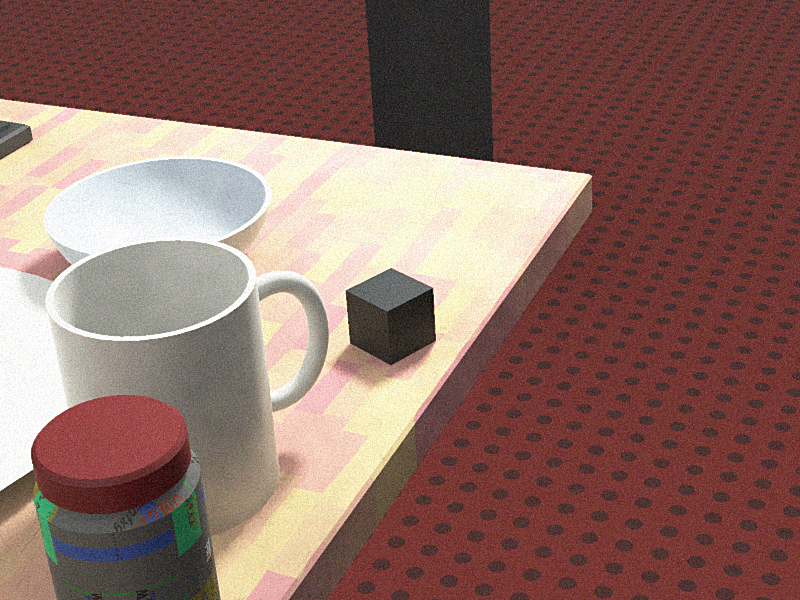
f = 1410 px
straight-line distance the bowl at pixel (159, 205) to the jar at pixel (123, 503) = 40.9 cm
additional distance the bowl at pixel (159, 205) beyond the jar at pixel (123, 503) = 38.4 cm
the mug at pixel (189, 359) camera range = 57.1 cm
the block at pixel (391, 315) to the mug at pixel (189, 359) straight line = 16.5 cm
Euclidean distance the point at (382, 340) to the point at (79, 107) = 273.5 cm
